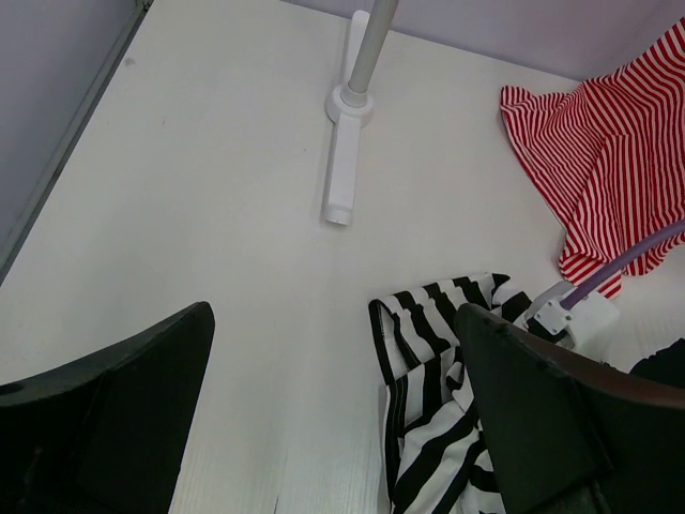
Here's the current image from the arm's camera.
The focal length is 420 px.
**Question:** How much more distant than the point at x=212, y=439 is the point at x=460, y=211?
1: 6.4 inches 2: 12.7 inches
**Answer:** 1

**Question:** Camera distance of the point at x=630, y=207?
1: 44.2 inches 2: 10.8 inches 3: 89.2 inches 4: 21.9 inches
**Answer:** 4

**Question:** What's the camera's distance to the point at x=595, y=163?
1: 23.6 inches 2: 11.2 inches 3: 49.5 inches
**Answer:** 1

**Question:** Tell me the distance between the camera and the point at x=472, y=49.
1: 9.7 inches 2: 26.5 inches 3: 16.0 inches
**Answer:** 2

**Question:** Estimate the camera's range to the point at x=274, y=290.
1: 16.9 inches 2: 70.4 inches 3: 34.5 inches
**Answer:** 1

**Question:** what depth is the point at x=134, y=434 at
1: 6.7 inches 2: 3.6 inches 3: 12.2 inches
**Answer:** 2

